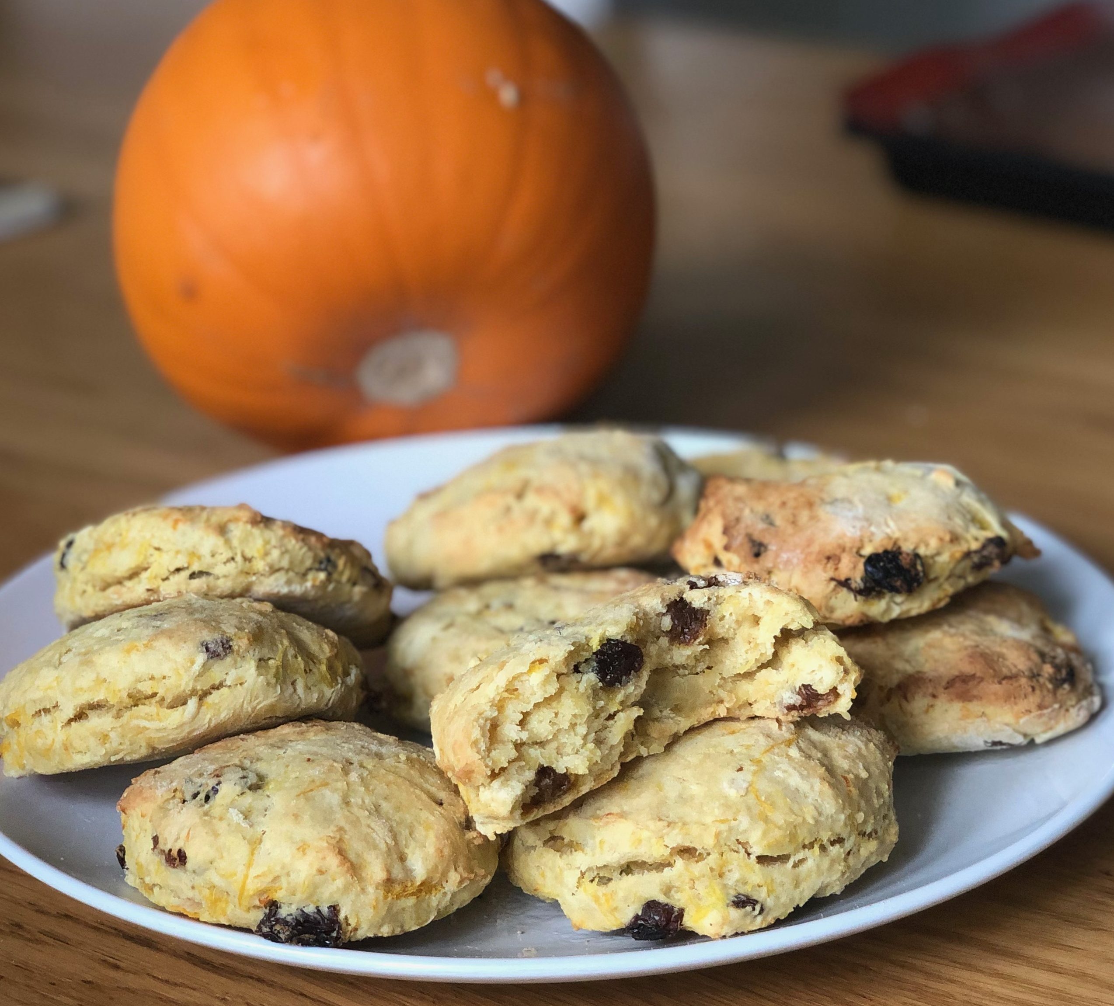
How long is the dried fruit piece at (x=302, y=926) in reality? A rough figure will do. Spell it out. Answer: thirteen millimetres
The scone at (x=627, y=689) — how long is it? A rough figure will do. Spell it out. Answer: sixty-seven millimetres
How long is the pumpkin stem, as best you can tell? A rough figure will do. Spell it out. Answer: twenty-eight millimetres
